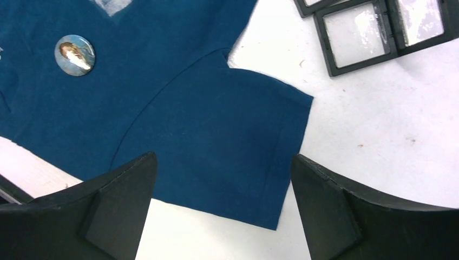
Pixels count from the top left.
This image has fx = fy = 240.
1. Lateral shift needed to align the end effector with the small round disc @ (73, 51)? Use a full sentence.
With respect to the gripper tips, the lateral displacement of the small round disc @ (73, 51) is 16.2 cm left.
2. remaining TCP advance to the small round disc @ (73, 51)? Use a full sentence.
The forward offset of the small round disc @ (73, 51) from the gripper's fingertips along the approach axis is 14.3 cm.
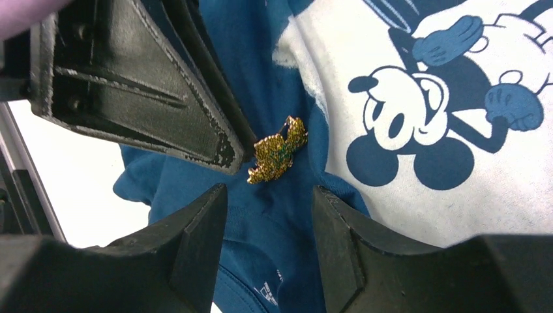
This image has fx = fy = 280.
3. Lateral shift needed to align the end effector with the cartoon mouse @ (480, 75)? Use a full sentence.
With respect to the gripper tips, the lateral displacement of the cartoon mouse @ (480, 75) is 10.1 cm right.
4. remaining TCP advance to the cartoon mouse @ (480, 75)? Use a full sentence.
The forward offset of the cartoon mouse @ (480, 75) from the gripper's fingertips along the approach axis is 3.2 cm.
